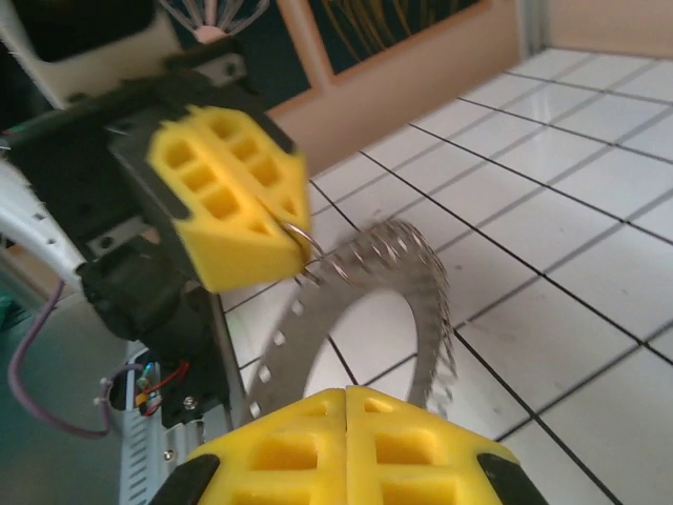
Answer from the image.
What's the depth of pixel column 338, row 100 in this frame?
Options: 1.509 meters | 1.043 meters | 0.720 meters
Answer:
0.720 meters
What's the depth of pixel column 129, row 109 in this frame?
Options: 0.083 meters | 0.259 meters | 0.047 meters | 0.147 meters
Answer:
0.147 meters
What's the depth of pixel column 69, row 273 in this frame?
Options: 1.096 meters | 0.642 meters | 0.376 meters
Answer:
0.376 meters
